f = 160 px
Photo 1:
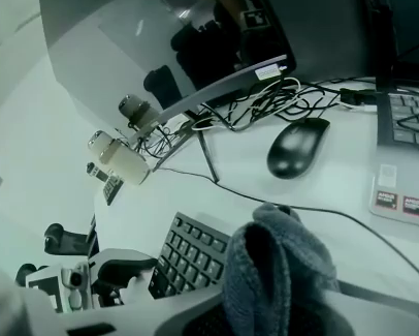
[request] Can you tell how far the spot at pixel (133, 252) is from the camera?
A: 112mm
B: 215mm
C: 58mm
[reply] B: 215mm
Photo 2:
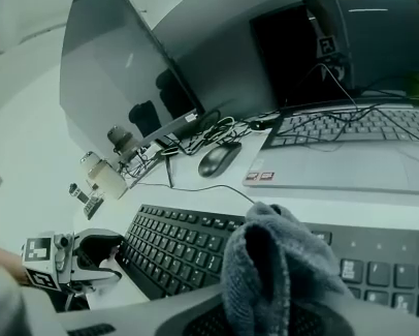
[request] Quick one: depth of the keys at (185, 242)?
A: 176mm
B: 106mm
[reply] A: 176mm
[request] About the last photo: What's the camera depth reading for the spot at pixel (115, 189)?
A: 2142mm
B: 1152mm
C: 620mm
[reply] C: 620mm
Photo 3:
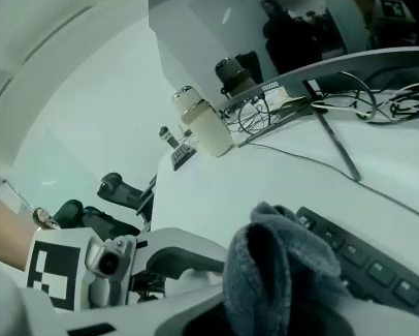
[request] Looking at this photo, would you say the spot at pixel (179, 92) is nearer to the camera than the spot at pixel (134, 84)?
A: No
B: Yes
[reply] B: Yes
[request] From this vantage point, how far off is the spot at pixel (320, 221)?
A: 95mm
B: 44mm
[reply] A: 95mm
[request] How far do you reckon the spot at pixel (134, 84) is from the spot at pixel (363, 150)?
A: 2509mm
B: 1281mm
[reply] A: 2509mm
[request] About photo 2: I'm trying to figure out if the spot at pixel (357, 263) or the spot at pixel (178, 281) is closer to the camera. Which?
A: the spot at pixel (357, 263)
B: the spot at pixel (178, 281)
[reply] A: the spot at pixel (357, 263)
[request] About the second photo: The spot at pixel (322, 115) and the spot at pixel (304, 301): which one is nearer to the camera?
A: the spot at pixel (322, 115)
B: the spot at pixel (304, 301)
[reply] B: the spot at pixel (304, 301)
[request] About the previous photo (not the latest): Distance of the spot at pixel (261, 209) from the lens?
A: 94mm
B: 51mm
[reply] A: 94mm
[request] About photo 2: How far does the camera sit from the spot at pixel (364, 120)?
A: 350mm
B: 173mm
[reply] B: 173mm
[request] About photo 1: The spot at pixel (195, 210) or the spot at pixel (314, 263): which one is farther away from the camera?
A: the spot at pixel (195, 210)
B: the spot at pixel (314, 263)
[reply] A: the spot at pixel (195, 210)
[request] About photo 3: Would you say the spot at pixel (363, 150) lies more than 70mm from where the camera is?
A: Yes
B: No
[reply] A: Yes
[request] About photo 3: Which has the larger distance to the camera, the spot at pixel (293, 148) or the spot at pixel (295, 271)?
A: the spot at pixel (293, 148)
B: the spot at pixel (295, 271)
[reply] A: the spot at pixel (293, 148)
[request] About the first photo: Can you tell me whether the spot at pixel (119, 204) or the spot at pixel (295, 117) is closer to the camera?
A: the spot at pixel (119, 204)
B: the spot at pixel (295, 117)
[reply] B: the spot at pixel (295, 117)
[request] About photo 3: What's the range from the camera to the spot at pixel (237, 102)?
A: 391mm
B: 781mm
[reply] A: 391mm
